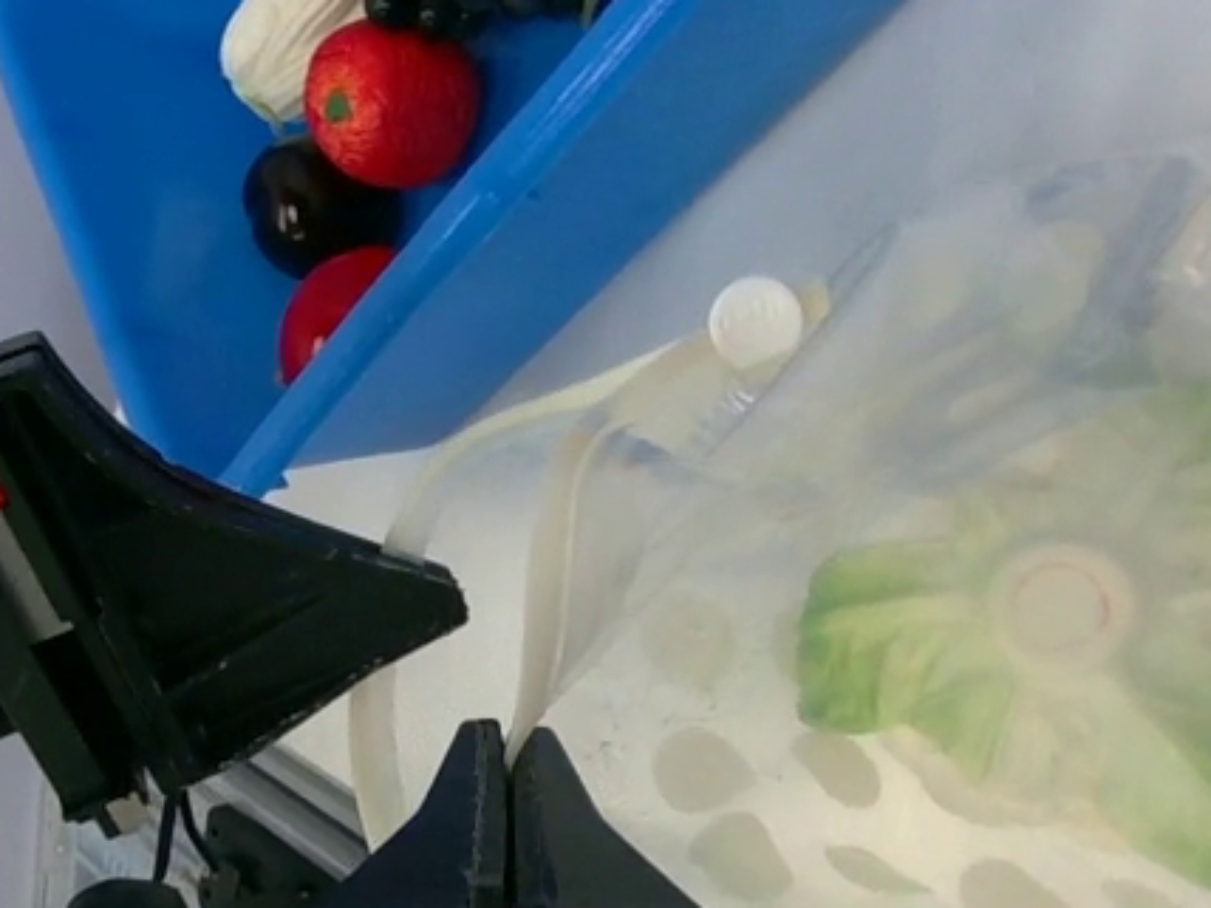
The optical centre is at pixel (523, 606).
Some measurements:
Q: camera frame is x right, y down, z forward. where is the cauliflower, in m?
A: (0.132, 0.015, 0.329)
